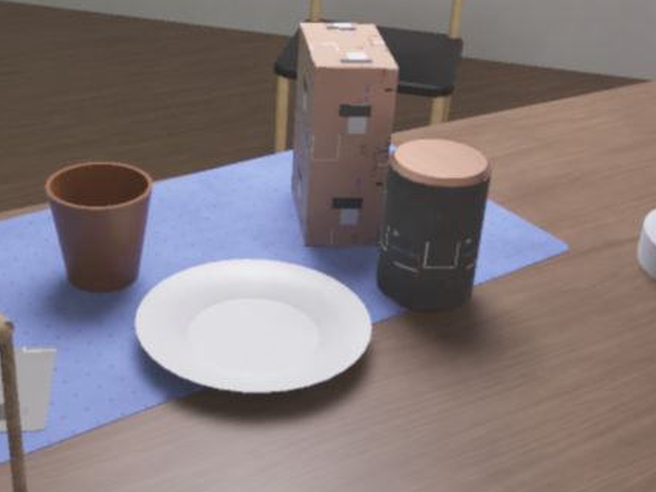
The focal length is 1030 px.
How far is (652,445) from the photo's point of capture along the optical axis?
0.647 m

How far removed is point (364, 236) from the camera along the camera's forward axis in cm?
83.4

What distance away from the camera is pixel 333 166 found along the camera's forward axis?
2.621 feet

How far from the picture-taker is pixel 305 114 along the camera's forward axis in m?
0.816

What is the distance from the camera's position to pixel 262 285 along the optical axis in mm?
759

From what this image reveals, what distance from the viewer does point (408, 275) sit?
0.745m

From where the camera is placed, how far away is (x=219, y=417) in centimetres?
64.1

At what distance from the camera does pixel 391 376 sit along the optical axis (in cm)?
69.1

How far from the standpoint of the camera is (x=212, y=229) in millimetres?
848
